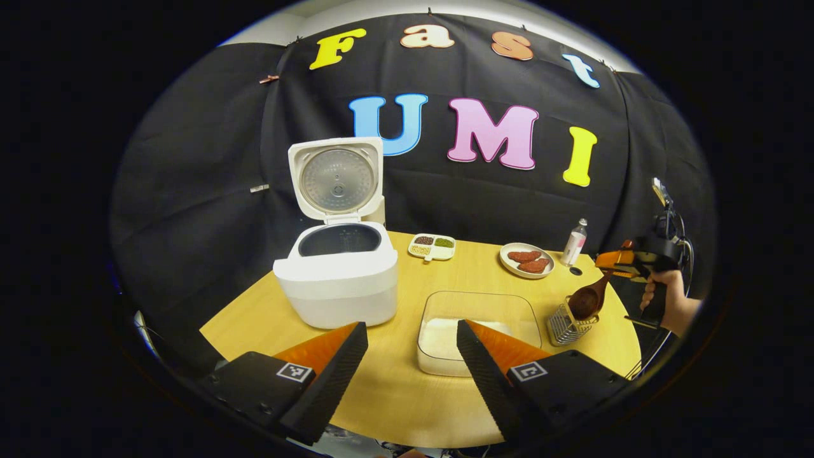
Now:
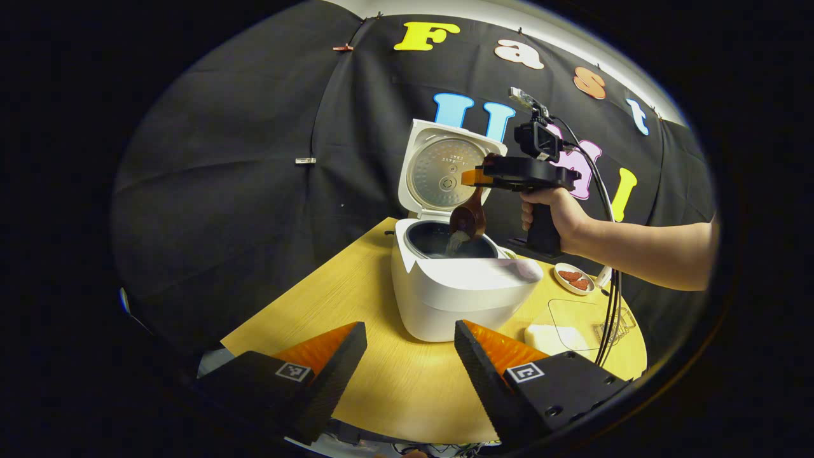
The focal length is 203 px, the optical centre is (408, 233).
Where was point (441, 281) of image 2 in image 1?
[283, 276]
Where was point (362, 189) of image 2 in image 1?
hidden
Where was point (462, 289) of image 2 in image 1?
[296, 282]
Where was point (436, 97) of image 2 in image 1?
[351, 104]
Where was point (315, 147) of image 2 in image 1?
[265, 174]
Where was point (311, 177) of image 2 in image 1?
[268, 201]
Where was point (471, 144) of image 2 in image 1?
[345, 150]
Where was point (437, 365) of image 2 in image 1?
hidden
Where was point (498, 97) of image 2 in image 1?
[408, 88]
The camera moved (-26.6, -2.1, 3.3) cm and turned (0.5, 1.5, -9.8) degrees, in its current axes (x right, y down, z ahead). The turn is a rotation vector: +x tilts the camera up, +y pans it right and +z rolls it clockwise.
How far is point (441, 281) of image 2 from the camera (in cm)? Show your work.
Match in image 1: (283, 276)
Lens distortion: too large to triangulate
Depth by eye ~ 24.4 cm
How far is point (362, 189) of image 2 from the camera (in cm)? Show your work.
Match in image 1: hidden, so can't triangulate
Depth by eye ~ 85.6 cm
